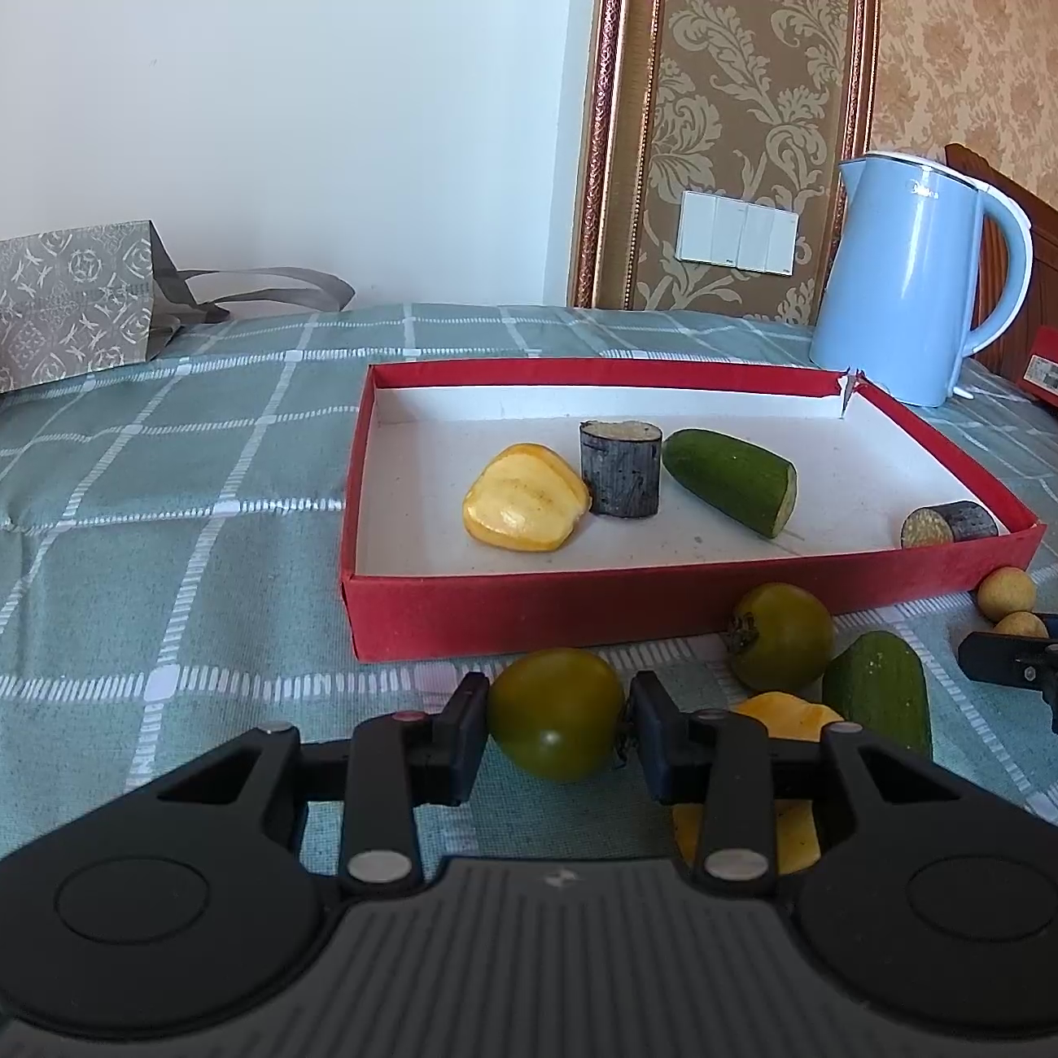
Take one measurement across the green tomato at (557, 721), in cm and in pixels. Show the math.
Physical size: about 3.2 cm
Opposite edges: (557, 649), (557, 781)
Size in the image = 781 - 649 = 132 px
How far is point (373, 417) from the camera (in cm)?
30.9
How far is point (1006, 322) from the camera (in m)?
0.448
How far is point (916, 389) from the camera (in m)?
0.490
